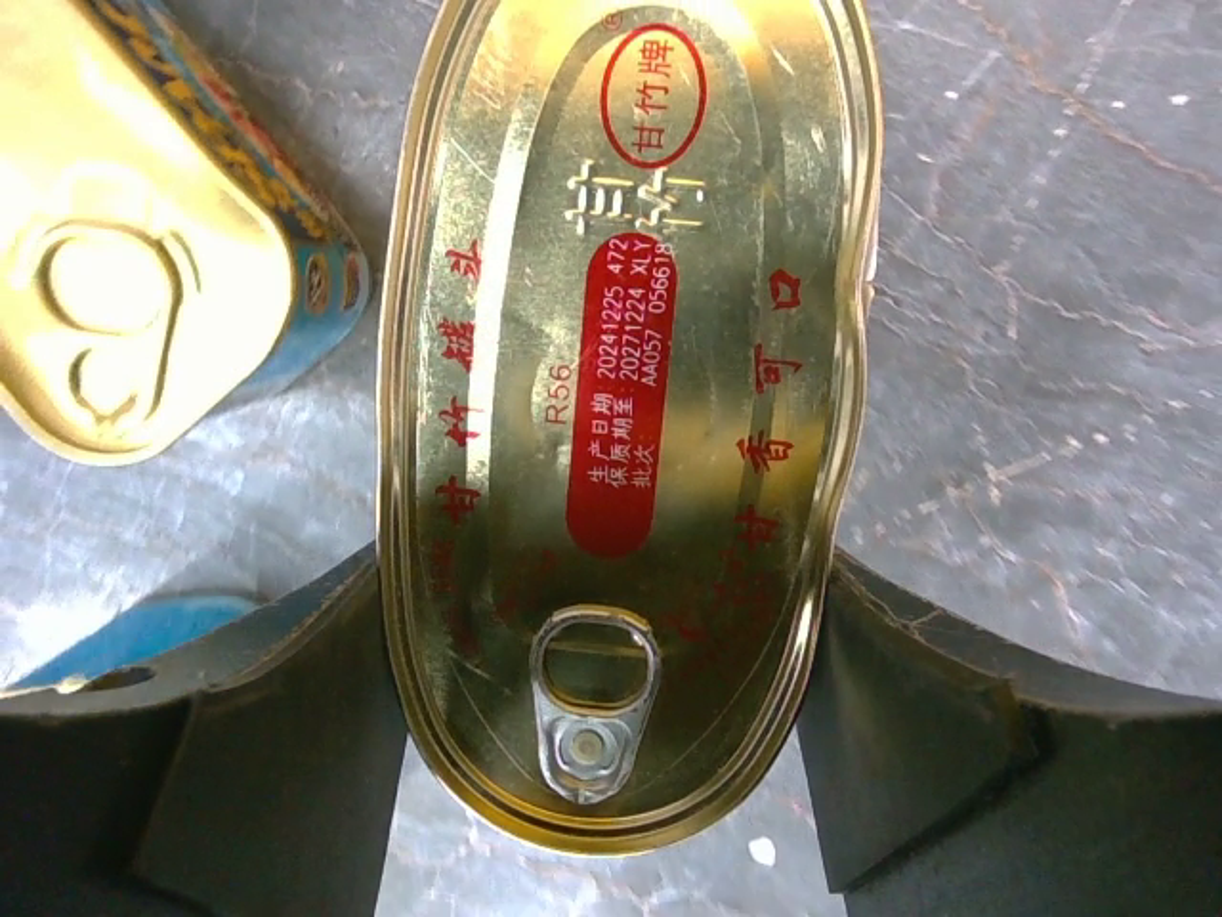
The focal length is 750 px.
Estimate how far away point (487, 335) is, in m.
0.11
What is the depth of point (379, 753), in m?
0.12
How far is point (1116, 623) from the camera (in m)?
0.18
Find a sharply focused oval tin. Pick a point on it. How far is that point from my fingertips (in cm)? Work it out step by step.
Where the fingertips would meet: at (601, 545), depth ≈ 14.9 cm
Sharply focused oval tin: at (631, 383), depth ≈ 11.2 cm
Ahead = object depth - fingertip depth = 11.2 - 14.9 = -3.7 cm
Right of the fingertips ≈ 0.5 cm
Down from the fingertips ≈ -2.8 cm
Total distance = √(ahead² + right² + down²) = √((-3.7)² + 0.5² + (-2.8)²) = 4.7 cm
